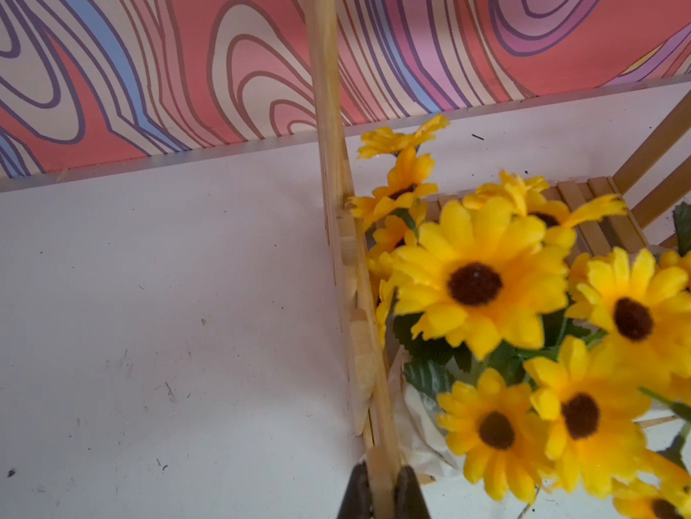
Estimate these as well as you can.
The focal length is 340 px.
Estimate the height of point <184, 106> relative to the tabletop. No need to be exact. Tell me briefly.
It's 0.03 metres up.
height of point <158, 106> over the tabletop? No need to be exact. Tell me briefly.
It's 0.03 metres up.
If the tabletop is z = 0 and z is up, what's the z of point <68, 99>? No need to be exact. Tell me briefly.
It's 0.05 metres up.
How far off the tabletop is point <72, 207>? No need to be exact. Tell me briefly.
It's 0.00 metres up.
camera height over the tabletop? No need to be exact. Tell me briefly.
The camera is at 0.26 metres.
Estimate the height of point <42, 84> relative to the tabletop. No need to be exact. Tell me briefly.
It's 0.06 metres up.
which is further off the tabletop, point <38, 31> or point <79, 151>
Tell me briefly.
It's point <38, 31>.
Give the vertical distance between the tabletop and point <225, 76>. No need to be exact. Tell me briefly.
It's 0.05 metres up.
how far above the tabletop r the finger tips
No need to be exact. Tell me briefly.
The tips are 0.15 metres up.
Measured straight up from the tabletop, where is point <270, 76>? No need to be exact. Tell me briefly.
It's 0.04 metres up.
